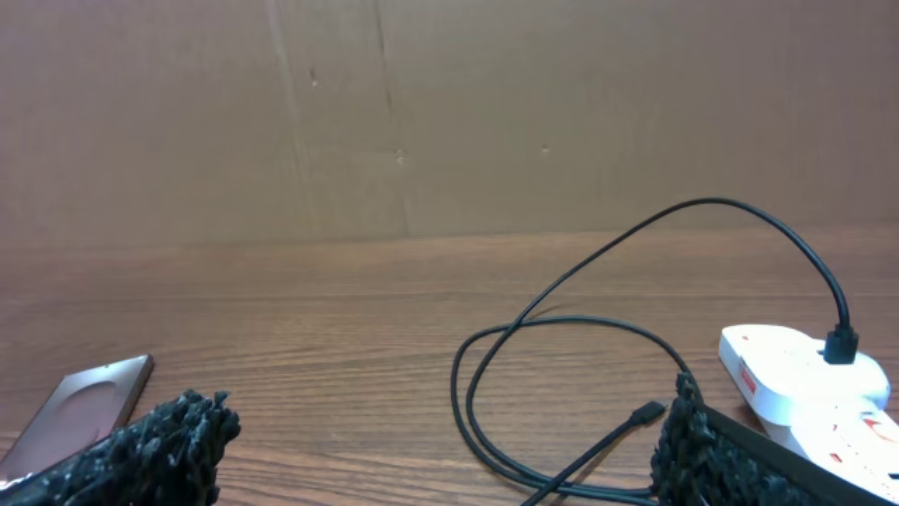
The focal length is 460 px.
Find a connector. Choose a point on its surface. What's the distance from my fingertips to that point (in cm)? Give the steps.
Where the fingertips would meet: pixel (444, 418), depth ≈ 9.5 cm
Connector: pixel (840, 345), depth ≈ 26.1 cm
Ahead = object depth - fingertip depth = 26.1 - 9.5 = 16.6 cm
Right of the fingertips ≈ 22.9 cm
Down from the fingertips ≈ 2.0 cm
Straight-line distance = sqrt(ahead^2 + right^2 + down^2) = sqrt(16.6^2 + 22.9^2 + 2.0^2) = 28.4 cm
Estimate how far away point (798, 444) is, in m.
0.261
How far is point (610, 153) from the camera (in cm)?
57.3
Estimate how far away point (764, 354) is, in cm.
29.7
